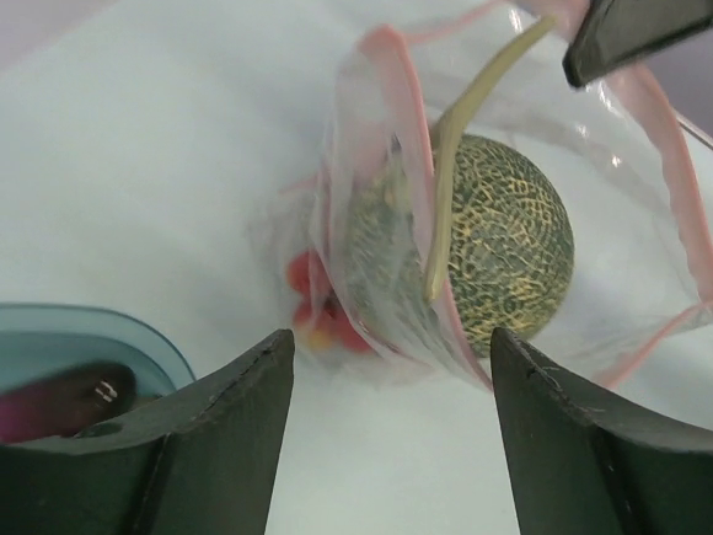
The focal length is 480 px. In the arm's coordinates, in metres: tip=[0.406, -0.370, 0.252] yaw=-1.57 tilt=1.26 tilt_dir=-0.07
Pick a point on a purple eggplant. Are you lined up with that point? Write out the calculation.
Purple eggplant: at (55, 396)
Spot straight below the gripper: (333, 408)
Error right in the image ≈ -0.167 m
Error up in the image ≈ 0.000 m
Image right, in the arm's axes = (cos(yaw), sin(yaw)) = (cos(-1.57), sin(-1.57)) = (0.001, -1.000)
Image up, in the arm's axes = (-sin(yaw), cos(yaw)) = (1.000, 0.001)
Move = error right × image right + error up × image up = -0.167 × (0.001, -1.000) + 0.000 × (1.000, 0.001) = (0.000, 0.167) m
New position = tip + move = (0.406, -0.370) + (0.000, 0.167) = (0.406, -0.203) m
Length of the move = √(0.000² + 0.167²) = 0.167 m
Lined up (within 0.02 m)? 0.167 ≥ 0.02, so no
